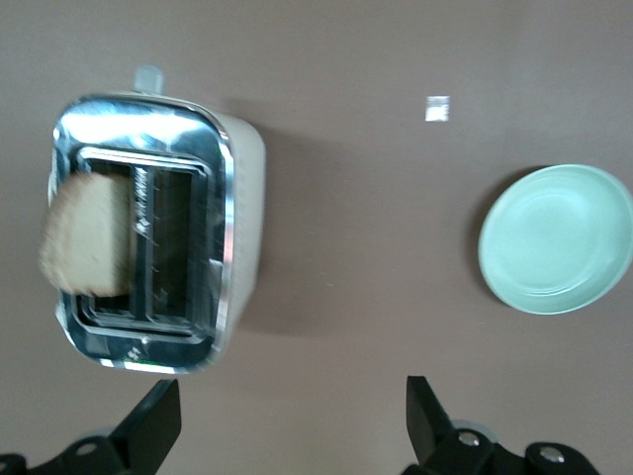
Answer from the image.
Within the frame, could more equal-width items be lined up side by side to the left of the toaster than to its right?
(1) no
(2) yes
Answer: (1)
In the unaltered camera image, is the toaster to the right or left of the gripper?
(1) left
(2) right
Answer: (1)
